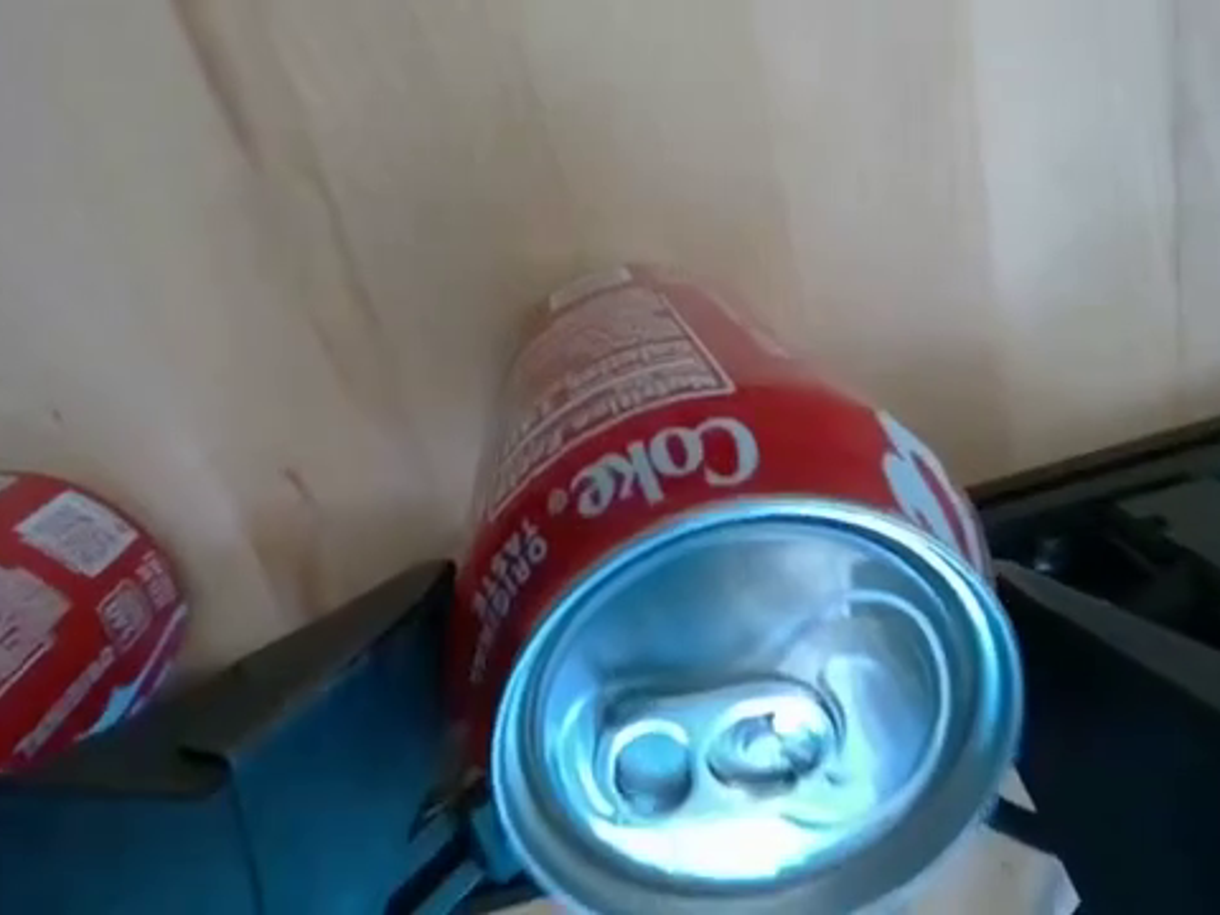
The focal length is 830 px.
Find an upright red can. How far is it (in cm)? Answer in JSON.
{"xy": [735, 667], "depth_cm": 8.2}
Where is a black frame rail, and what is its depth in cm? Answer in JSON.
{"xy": [1137, 466], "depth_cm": 19.8}
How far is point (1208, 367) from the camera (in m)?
0.205
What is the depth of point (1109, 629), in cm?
8.3
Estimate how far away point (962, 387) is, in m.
0.199
